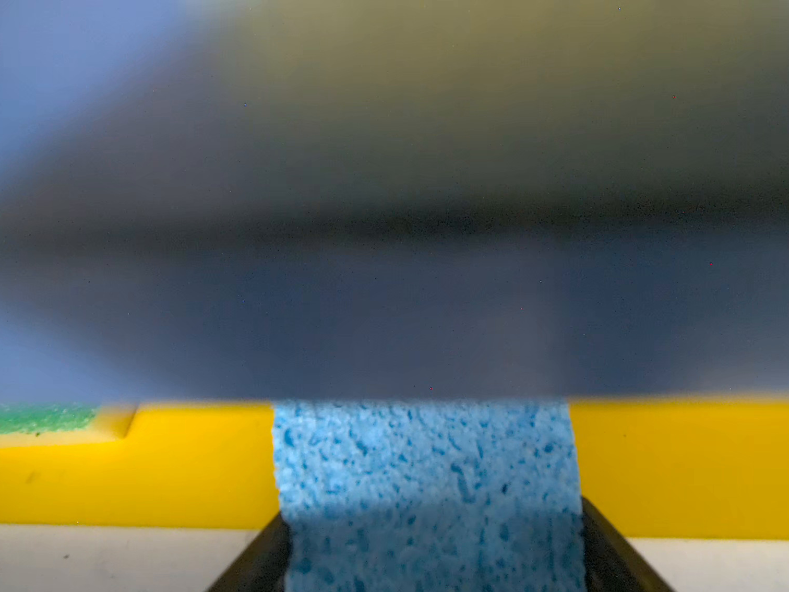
distance, fingertips to the green sponge at (52, 425) (cm)	14.8
the blue sponge at (431, 507) alignment move from the gripper's centerline (cm; use signs: + is right and up)	+0.0, +1.8
